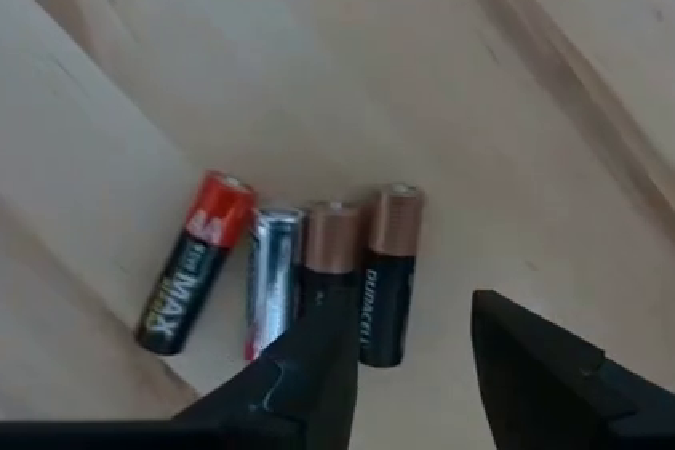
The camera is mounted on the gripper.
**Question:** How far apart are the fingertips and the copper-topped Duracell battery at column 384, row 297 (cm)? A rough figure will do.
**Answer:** 3 cm

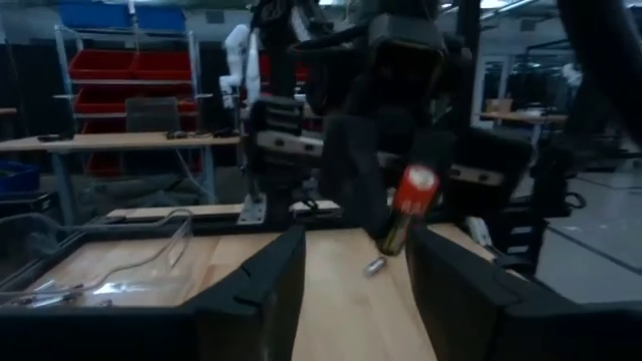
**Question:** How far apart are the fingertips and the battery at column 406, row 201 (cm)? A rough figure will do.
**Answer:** 6 cm

